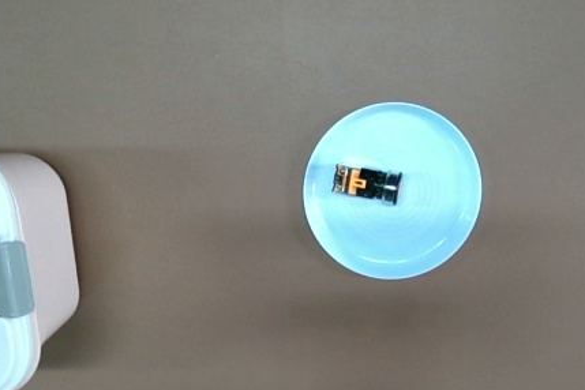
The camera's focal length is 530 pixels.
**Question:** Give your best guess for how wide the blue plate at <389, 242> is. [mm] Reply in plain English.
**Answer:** The true width of the blue plate at <389, 242> is 182 millimeters.

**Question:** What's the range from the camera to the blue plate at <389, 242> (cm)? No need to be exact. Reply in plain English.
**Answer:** In this image, the depth of the blue plate at <389, 242> is roughly 57 centimeters.

